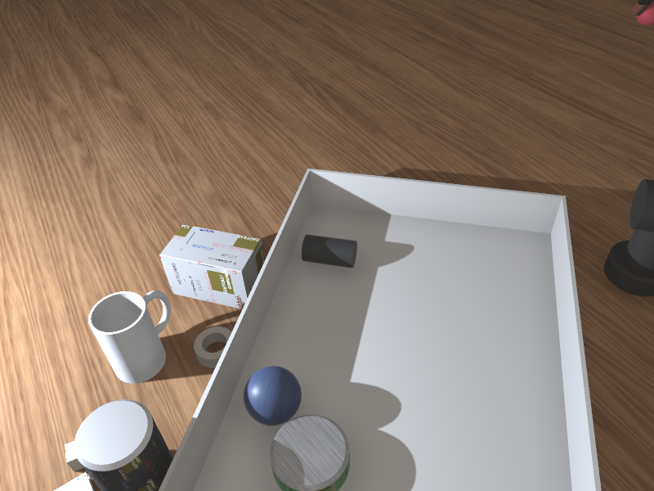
Tell me: the can at [123, 448] or the ball at [647, 15], which is nearer the camera? The can
What's the 3D distance the ball at [647, 15] to the can at [123, 448]? About 1122 mm
Pixel [203, 74] is how far from the camera? About 1332 mm
